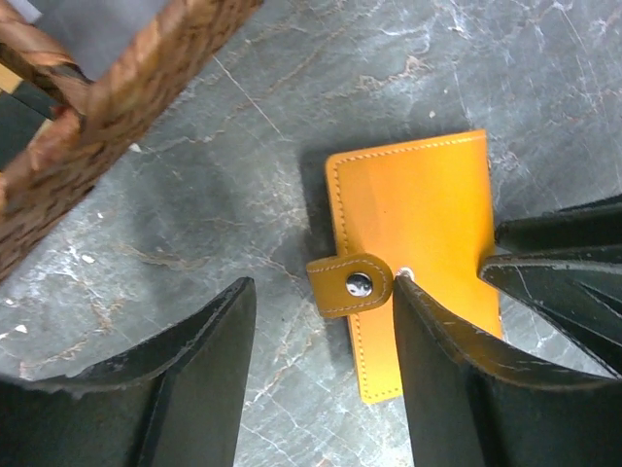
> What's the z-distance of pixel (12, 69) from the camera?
Around 0.121 m
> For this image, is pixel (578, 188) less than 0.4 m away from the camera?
Yes
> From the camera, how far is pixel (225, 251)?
Around 0.162 m
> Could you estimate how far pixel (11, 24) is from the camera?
Around 0.067 m
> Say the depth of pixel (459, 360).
Around 0.076 m
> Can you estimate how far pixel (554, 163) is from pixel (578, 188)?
Around 0.023 m
